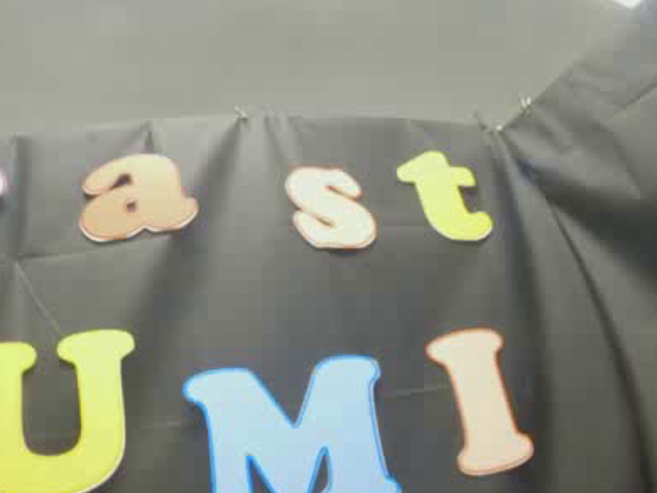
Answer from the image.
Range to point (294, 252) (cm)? It's about 112.7 centimetres away.
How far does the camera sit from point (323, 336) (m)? 1.033 metres from the camera.
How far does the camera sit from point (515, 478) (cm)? Approximately 97.5 centimetres.
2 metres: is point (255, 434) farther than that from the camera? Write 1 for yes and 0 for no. 0
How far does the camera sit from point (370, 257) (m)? Its depth is about 1.173 metres.
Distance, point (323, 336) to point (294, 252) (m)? About 0.212 metres, straight-line.
